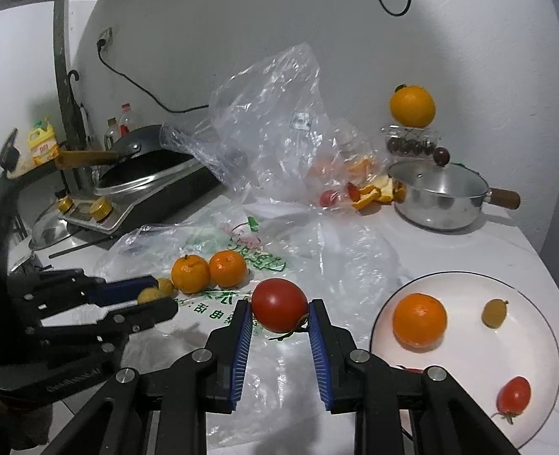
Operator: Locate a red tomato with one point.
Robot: (279, 309)
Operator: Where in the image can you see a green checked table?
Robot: This image doesn't seem to have a green checked table in it.
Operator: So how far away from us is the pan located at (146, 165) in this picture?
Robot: The pan located at (146, 165) sits about 18.4 in away.
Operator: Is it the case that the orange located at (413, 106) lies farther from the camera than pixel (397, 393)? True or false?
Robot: true
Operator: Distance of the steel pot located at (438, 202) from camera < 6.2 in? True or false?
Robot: false
